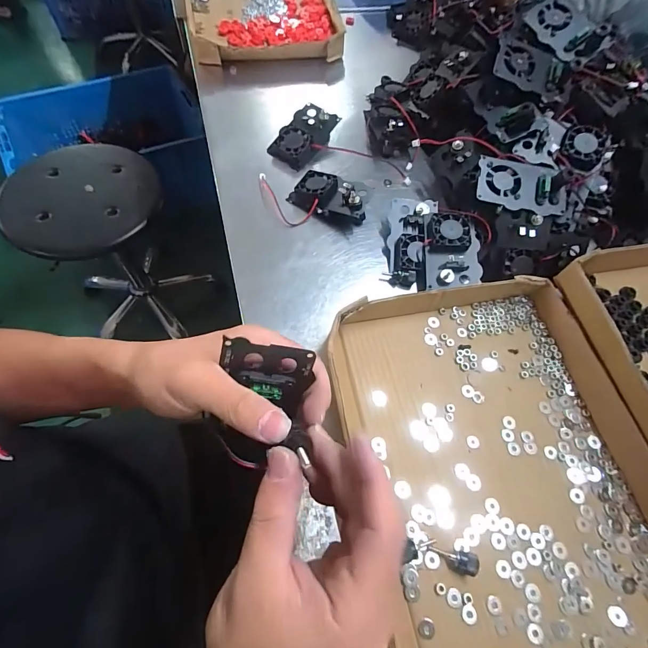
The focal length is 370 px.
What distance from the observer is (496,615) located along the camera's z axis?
0.270 metres

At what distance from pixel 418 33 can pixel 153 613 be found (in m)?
0.817

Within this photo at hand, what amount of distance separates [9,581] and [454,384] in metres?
0.344

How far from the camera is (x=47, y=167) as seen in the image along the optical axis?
79.6cm

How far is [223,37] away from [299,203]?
34.5cm

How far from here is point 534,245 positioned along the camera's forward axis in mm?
376

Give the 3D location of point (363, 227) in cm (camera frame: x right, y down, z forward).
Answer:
(4.6, -11.1, 42.5)

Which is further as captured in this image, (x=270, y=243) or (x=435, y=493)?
(x=270, y=243)

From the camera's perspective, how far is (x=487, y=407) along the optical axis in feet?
1.116

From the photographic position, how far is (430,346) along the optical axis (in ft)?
1.191

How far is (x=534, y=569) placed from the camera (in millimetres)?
286

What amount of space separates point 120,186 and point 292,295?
64.6cm

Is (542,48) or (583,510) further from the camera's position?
(542,48)

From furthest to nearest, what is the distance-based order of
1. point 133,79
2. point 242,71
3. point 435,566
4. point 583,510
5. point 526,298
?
point 133,79 → point 242,71 → point 526,298 → point 583,510 → point 435,566

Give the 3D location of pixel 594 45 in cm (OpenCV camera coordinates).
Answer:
(28.7, -29.5, 38.9)

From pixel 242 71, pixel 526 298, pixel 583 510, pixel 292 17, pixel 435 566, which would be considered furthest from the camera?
pixel 292 17

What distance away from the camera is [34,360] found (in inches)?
10.48

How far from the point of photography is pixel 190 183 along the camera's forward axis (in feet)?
3.925

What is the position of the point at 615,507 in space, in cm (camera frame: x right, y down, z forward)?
(24.7, 15.6, 31.1)

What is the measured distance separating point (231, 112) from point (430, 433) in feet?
1.564

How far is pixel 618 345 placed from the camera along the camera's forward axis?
31.7 cm

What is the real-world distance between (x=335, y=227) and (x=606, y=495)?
1.184 ft

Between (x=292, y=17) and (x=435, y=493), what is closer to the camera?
(x=435, y=493)
